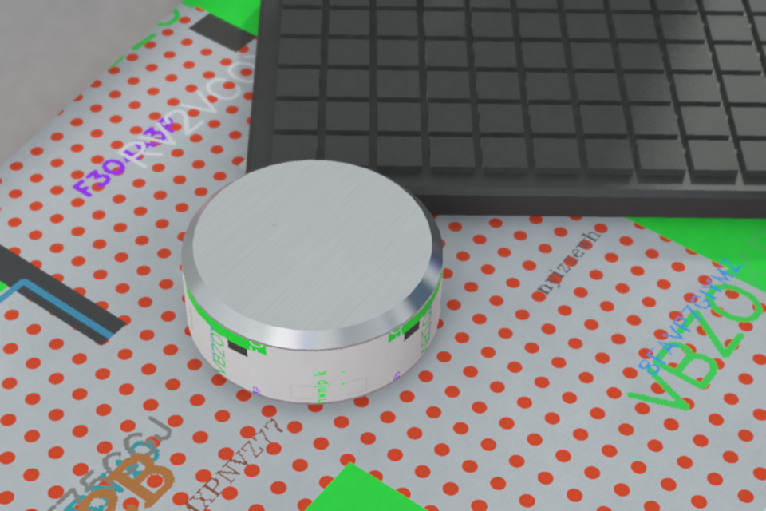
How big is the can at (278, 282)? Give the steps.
True size: about 8.2 cm
Edges: (183, 282), (441, 282)
Size in pixels = 441 - 183 = 258 px
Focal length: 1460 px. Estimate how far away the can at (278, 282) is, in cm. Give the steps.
Depth = focal length * true size / size in pixels = 1460 * 8.2 / 258 = 46.4 cm
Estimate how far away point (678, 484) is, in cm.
45.2
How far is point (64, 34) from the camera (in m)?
0.550
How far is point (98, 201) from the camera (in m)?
0.533
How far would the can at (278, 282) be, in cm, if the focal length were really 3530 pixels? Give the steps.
Depth = focal length * true size / size in pixels = 3530 * 8.2 / 258 = 112.2 cm
